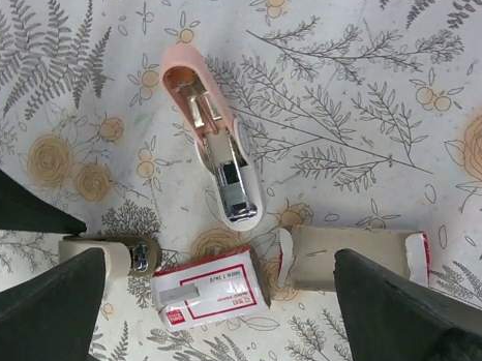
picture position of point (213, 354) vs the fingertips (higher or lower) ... Lower.
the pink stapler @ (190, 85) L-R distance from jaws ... 1.5 centimetres left.
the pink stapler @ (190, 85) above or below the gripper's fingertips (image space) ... Above.
